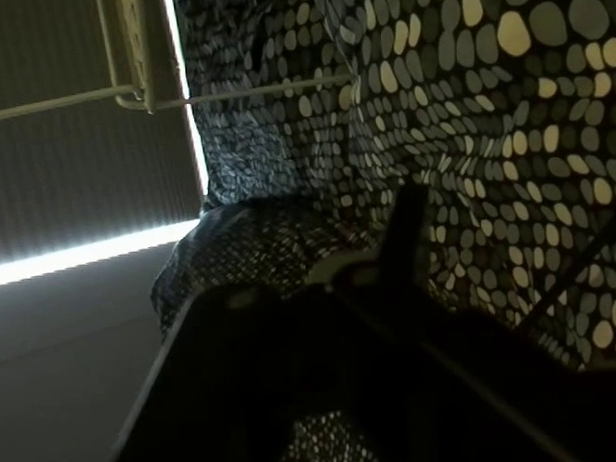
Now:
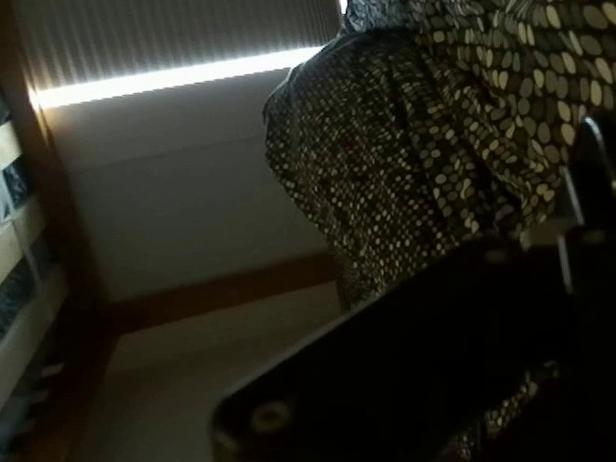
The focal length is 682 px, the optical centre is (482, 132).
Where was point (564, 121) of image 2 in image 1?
[516, 264]
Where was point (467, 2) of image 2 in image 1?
[391, 165]
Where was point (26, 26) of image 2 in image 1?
out of view
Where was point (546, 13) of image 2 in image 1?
[503, 168]
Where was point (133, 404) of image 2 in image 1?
out of view
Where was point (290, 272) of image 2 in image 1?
out of view
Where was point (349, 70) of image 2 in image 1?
[256, 241]
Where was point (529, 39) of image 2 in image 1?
[478, 192]
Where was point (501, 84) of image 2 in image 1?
[439, 238]
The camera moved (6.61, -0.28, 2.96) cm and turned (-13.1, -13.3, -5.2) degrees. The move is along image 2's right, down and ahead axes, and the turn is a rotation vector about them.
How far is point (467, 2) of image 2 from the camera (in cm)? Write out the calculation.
Match in image 1: (391, 165)
Lens distortion: small
Corrected for the turn = (391, 165) rotated by (13.1, 13.3, 5.2) degrees = (555, 6)
Parallax in x = 555 - 467 = 88 px
Pixels from centre = 555 - 482 = 73 px
Depth = (focal length * move right - pixels from centre * move ahead) / parallax = (682 * 6.61 - 73 * 2.96) / 88 = (4508.02 - 216.08) / 88 = 4291.94 / 88 = 48.8 cm
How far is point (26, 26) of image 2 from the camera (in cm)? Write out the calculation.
Match in image 1: out of view, so can't triangulate
Estimated depth: about 146.8 cm
